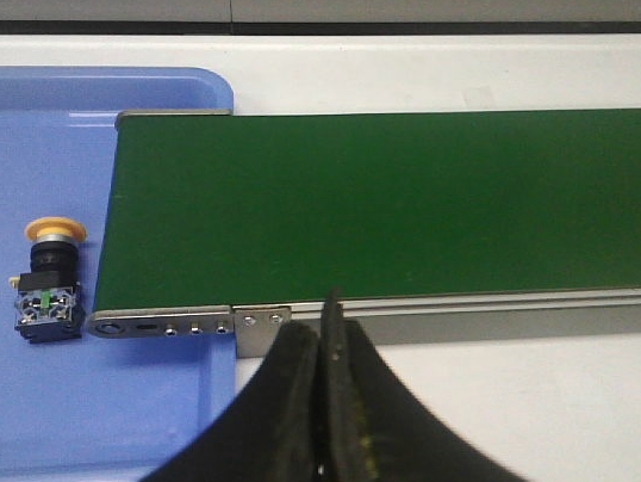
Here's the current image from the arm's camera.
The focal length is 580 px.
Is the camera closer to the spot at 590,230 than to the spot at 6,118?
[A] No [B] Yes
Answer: B
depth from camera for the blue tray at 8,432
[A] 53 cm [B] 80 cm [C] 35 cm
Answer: C
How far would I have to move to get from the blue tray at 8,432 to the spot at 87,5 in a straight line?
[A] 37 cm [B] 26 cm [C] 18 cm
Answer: A
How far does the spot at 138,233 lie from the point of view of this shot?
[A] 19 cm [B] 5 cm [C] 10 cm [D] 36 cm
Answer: D
